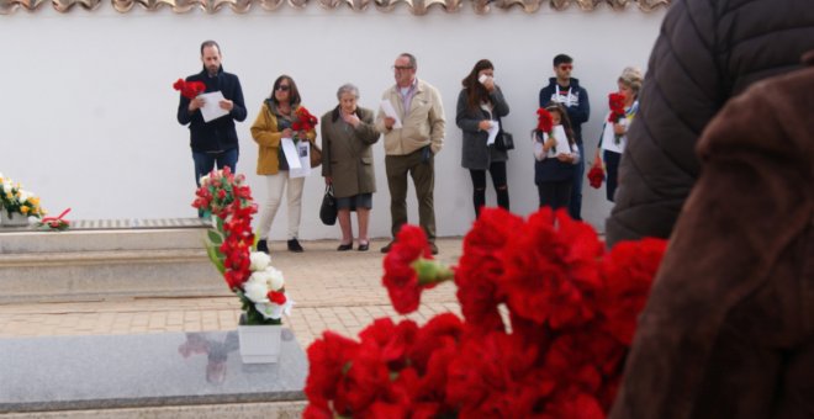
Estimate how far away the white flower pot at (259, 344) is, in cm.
484.8
